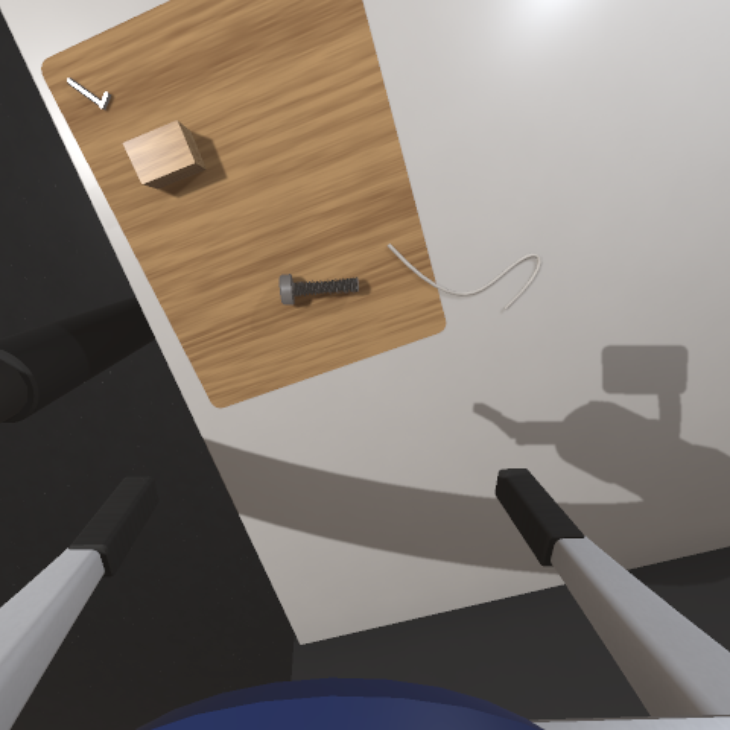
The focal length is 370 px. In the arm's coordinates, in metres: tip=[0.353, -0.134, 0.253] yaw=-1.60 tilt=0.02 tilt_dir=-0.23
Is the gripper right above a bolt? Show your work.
Bolt: at (294, 289)
Going straight down, the gripper lands at: (323, 305)
Offset right in the picture ≈ -0.029 m
Offset up in the picture ≈ 0.020 m
Picture right, in the arm's axes = (cos(yaw), sin(yaw)) = (cos(-1.60), sin(-1.60)) = (-0.029, -1.000)
Picture up, in the arm's axes = (-sin(yaw), cos(yaw)) = (1.000, -0.029)
Move = offset right · picture right + offset up · picture up = -0.029 · (-0.029, -1.000) + 0.020 · (1.000, -0.029) = (0.021, 0.028) m
New position = tip + move = (0.353, -0.134) + (0.021, 0.028) = (0.374, -0.106) m
Length of the move = √(0.021² + 0.028²) = 0.035 m
Lined up (within 0.02 m)? 0.035 ≥ 0.02, so no
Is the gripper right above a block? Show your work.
Block: at (165, 155)
Going straight down, the gripper lands at: (323, 305)
Offset right in the picture ≈ -0.133 m
Offset up in the picture ≈ 0.137 m
Picture right, in the arm's axes = (cos(yaw), sin(yaw)) = (cos(-1.60), sin(-1.60)) = (-0.029, -1.000)
Picture up, in the arm's axes = (-sin(yaw), cos(yaw)) = (1.000, -0.029)
Move = offset right · picture right + offset up · picture up = -0.133 · (-0.029, -1.000) + 0.137 · (1.000, -0.029) = (0.141, 0.129) m
New position = tip + move = (0.353, -0.134) + (0.141, 0.129) = (0.494, -0.005) m
Length of the move = √(0.141² + 0.129²) = 0.191 m
Lined up (within 0.02 m)? 0.191 ≥ 0.02, so no
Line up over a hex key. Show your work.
Hex key: at (90, 95)
Going straight down, the gripper lands at: (323, 305)
Offset right in the picture ≈ -0.201 m
Offset up in the picture ≈ 0.191 m
Picture right, in the arm's axes = (cos(yaw), sin(yaw)) = (cos(-1.60), sin(-1.60)) = (-0.029, -1.000)
Picture up, in the arm's axes = (-sin(yaw), cos(yaw)) = (1.000, -0.029)
Move = offset right · picture right + offset up · picture up = -0.201 · (-0.029, -1.000) + 0.191 · (1.000, -0.029) = (0.197, 0.195) m
New position = tip + move = (0.353, -0.134) + (0.197, 0.195) = (0.550, 0.061) m
Length of the move = √(0.197² + 0.195²) = 0.277 m
Already lined up (within 0.02 m)? 0.277 ≥ 0.02, so no
